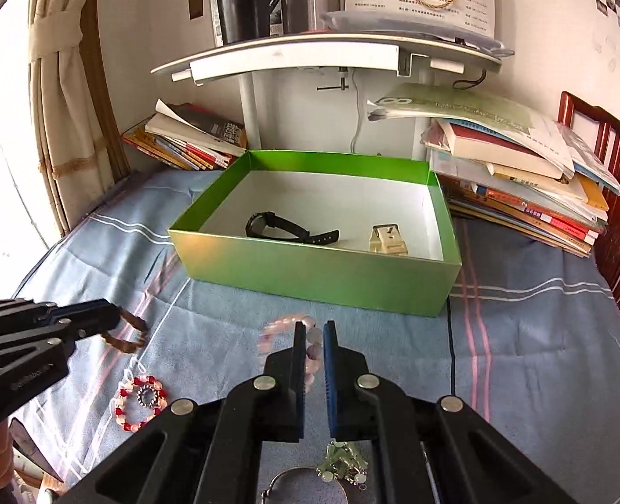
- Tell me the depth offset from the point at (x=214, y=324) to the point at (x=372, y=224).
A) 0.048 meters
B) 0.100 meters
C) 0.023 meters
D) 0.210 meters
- B
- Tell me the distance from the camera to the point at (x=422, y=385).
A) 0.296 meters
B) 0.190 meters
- B
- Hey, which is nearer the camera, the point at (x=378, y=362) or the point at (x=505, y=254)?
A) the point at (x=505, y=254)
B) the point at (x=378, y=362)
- B
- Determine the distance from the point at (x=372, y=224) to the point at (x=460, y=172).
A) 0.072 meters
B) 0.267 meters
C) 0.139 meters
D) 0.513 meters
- C
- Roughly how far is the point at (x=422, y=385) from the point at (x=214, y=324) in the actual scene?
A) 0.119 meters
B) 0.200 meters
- B
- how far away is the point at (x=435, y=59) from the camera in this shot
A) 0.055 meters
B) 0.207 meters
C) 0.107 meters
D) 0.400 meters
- B
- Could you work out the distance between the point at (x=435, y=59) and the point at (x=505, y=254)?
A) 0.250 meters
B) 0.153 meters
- A
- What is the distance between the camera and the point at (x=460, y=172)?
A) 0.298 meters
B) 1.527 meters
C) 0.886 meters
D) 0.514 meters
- A
